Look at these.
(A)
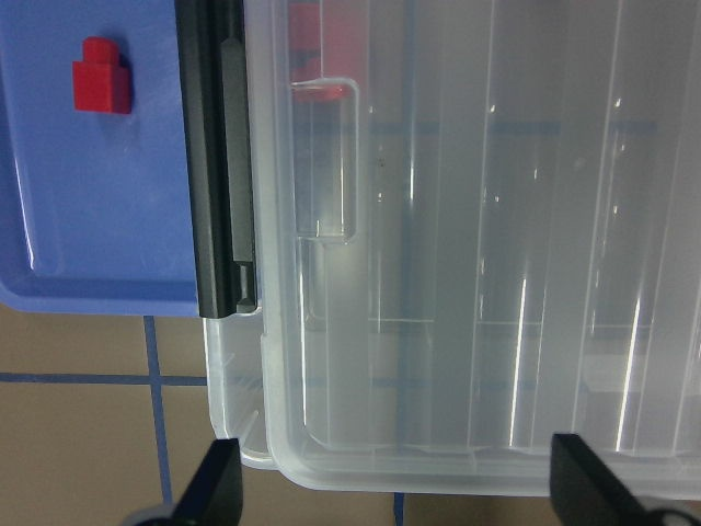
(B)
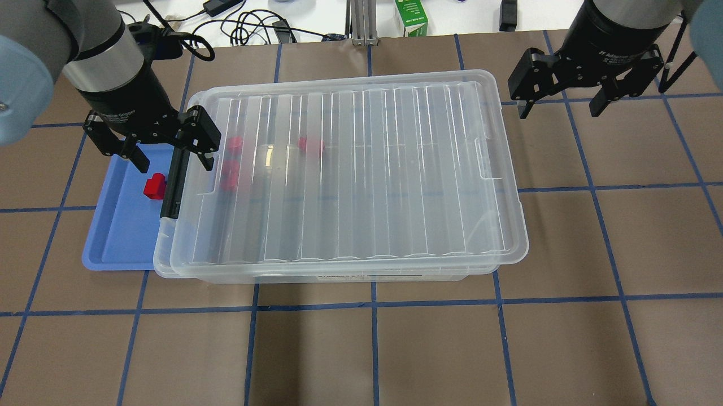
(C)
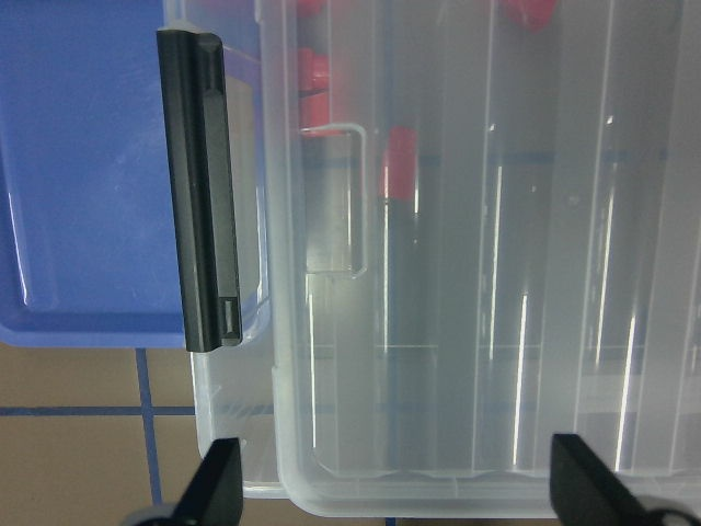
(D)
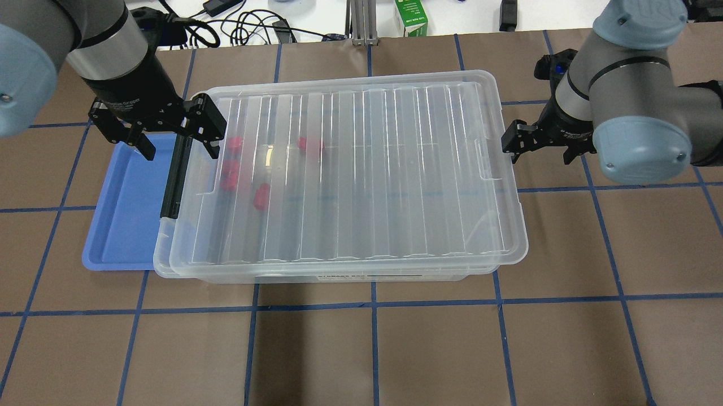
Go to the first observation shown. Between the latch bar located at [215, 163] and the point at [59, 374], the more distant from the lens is the point at [59, 374].
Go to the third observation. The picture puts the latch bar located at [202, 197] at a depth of 28.5 cm.
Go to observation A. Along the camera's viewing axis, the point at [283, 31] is 25.5 cm out.
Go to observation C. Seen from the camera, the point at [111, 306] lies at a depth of 47.9 cm.
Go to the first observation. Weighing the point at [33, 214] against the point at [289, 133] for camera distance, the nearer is the point at [289, 133].
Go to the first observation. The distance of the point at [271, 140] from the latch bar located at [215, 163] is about 3.3 cm.
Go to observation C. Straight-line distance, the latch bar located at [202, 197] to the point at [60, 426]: 36.9 cm.
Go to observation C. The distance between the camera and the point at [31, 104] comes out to 44.2 cm.
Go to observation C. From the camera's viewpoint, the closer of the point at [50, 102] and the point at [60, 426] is the point at [50, 102].
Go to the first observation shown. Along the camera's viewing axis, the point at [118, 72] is 41.1 cm out.
